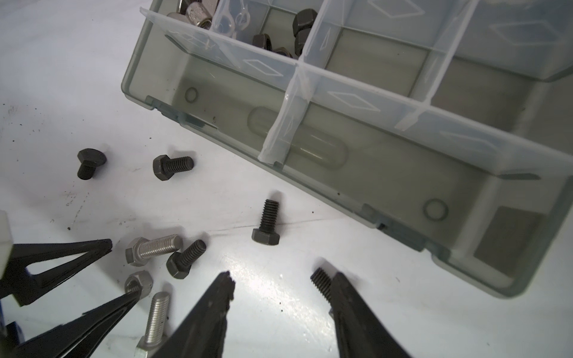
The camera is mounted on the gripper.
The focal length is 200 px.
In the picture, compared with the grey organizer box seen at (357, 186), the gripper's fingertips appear lower.
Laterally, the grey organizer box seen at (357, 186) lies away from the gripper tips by 7 centimetres right.
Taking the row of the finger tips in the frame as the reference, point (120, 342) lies below it.
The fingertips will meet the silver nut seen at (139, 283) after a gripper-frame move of 14 centimetres left, 10 centimetres down and 7 centimetres forward.
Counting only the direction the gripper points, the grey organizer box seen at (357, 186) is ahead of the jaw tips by 8 centimetres.
